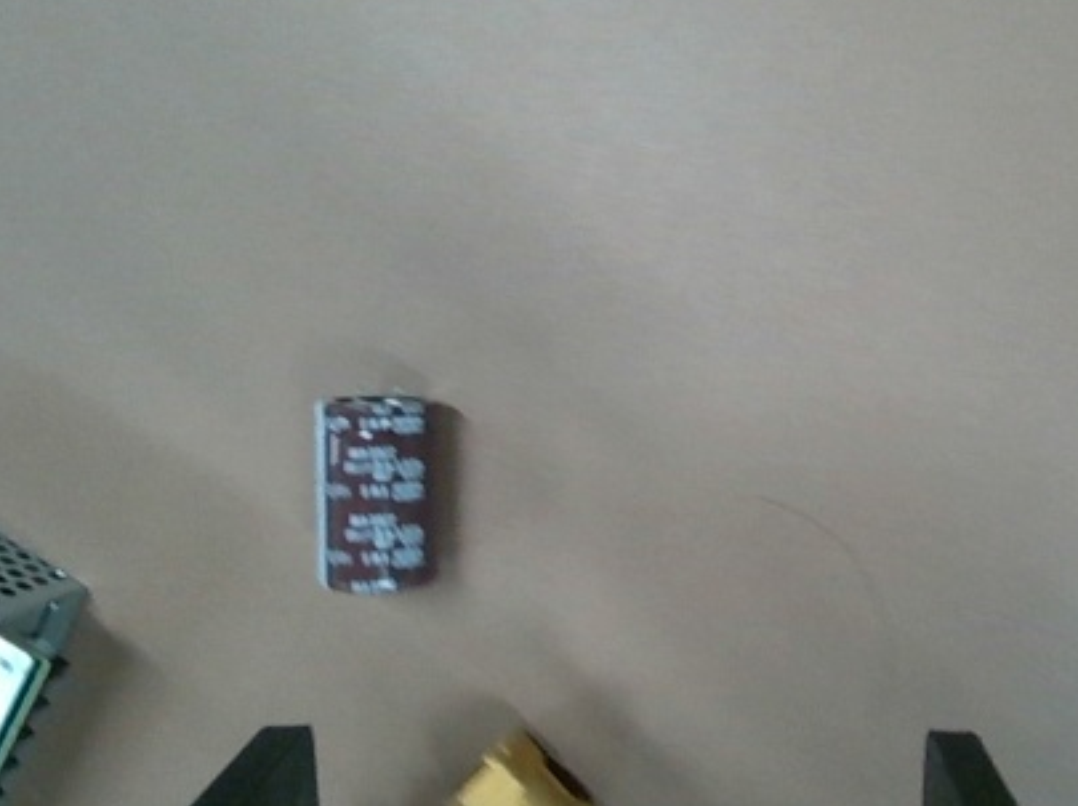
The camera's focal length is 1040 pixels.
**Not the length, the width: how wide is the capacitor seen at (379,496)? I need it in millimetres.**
approx. 27 millimetres

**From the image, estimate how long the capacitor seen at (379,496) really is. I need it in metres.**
approx. 0.048 metres

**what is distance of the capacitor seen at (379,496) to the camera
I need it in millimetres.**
approx. 249 millimetres

